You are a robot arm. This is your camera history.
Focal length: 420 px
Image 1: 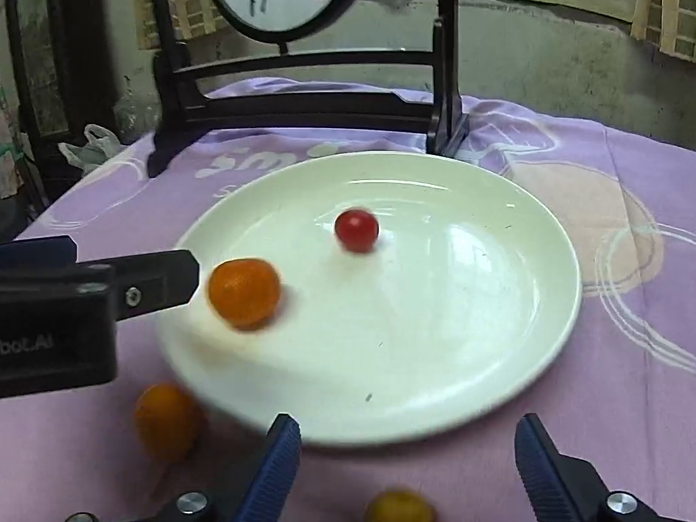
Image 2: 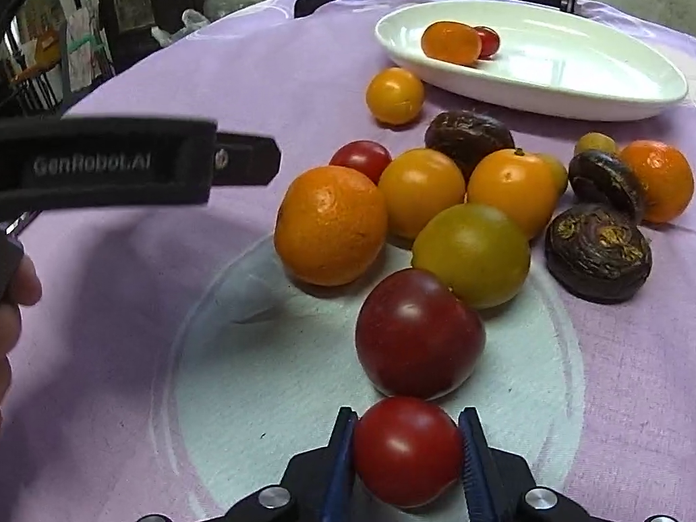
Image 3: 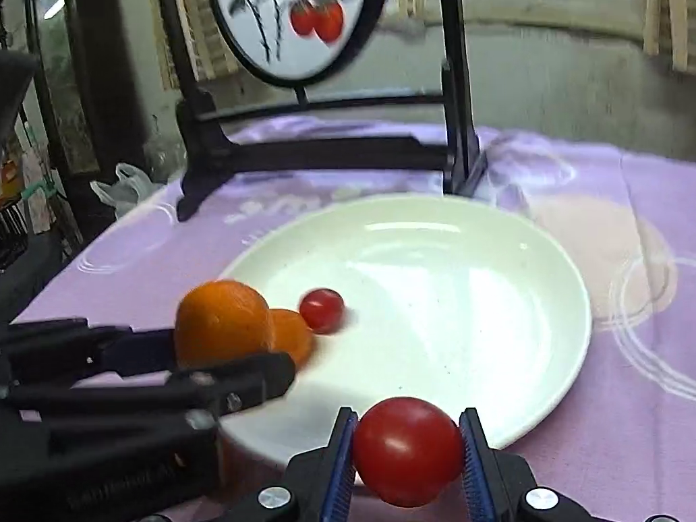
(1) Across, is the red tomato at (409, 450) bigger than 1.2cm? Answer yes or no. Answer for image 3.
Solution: Yes
